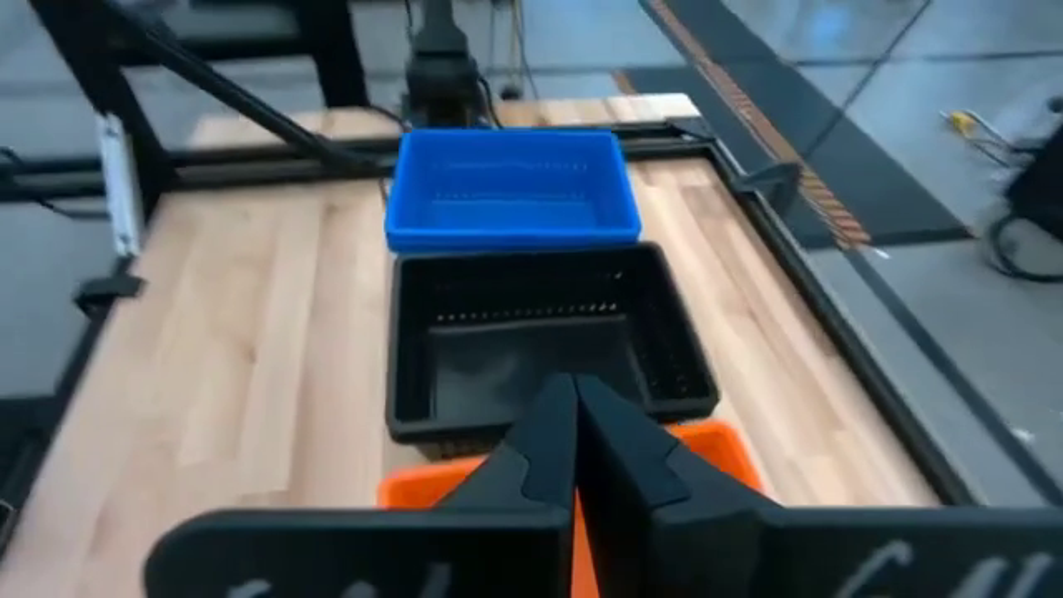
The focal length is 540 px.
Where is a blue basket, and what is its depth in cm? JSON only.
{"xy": [500, 190], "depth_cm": 42.8}
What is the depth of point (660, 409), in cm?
25.8
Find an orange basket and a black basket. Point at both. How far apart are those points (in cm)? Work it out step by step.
Orange basket: pixel (416, 487), depth ≈ 23.3 cm
Black basket: pixel (507, 318), depth ≈ 35.9 cm
Gap across the image ≈ 7.8 cm
Depth gap = 35.9 - 23.3 = 12.6 cm
Distance = √(gap across the image² + depth gap²) = √(7.8² + 12.6²) = 14.8 cm
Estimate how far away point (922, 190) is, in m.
2.248
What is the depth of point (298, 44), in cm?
90.7
